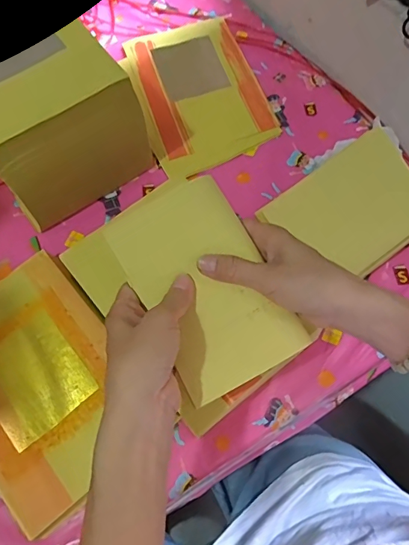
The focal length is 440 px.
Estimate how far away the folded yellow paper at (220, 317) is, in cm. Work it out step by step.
Opposite edges: (151, 193), (255, 377)
Physical span ≈ 17.2 cm
Span in the image = √((255 − 151)² + (377 − 193)²) = 211 px
Depth = focal length × physical span / span in the image = 440 × 17.2 / 211 = 35.9 cm
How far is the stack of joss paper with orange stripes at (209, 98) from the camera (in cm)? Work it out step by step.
Opposite edges: (169, 30), (226, 162)
Physical span ≈ 19.9 cm
Span in the image = √((226 − 169)² + (162 − 30)²) = 144 px
Depth = focal length × physical span / span in the image = 440 × 19.9 / 144 = 60.8 cm
